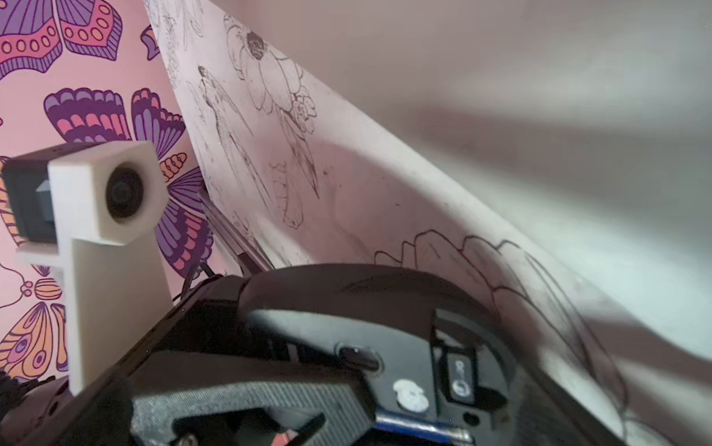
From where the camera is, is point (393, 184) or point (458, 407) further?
point (393, 184)

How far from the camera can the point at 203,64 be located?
0.29 metres

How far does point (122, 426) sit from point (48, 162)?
0.292 feet

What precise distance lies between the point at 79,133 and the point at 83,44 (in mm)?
112

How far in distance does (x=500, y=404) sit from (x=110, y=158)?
14.0cm

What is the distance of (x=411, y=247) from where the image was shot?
0.490 feet

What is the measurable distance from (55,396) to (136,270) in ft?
0.24

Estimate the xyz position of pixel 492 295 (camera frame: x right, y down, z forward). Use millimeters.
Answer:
(40, 19, 123)

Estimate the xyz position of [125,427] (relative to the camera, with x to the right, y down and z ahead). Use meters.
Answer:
(-0.056, 0.046, 0.097)

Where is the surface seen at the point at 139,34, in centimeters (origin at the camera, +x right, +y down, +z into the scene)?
(-30.5, -24.6, 49.3)

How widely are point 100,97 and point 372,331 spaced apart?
1.810 ft

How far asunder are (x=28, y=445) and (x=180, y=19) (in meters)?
0.32

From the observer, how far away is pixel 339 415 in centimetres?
12.3

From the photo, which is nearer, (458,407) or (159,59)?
(458,407)

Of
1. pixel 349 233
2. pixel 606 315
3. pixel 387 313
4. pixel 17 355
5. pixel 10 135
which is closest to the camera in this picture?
pixel 606 315

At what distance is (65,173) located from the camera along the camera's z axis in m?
0.12

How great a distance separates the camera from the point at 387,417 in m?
0.12

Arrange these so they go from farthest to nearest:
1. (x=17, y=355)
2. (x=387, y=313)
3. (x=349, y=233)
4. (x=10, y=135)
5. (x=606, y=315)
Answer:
(x=17, y=355) → (x=10, y=135) → (x=349, y=233) → (x=387, y=313) → (x=606, y=315)

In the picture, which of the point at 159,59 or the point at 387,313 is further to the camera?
the point at 159,59

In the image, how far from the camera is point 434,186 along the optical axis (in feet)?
0.40

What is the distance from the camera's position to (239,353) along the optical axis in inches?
5.54

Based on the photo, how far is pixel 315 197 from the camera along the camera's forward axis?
207 mm

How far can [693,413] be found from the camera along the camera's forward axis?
8.9 cm
